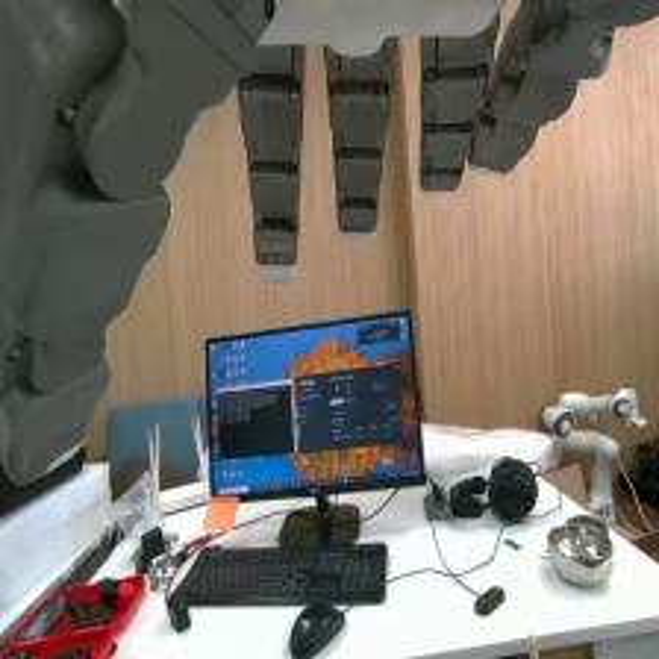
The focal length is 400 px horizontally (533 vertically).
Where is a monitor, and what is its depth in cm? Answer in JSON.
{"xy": [328, 407], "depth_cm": 102.4}
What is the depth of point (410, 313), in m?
1.023
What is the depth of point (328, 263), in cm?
270.7
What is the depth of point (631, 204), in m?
2.713
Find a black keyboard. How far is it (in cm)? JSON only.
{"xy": [345, 572], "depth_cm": 83.3}
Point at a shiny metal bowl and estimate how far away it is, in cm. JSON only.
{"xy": [581, 551], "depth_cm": 73.4}
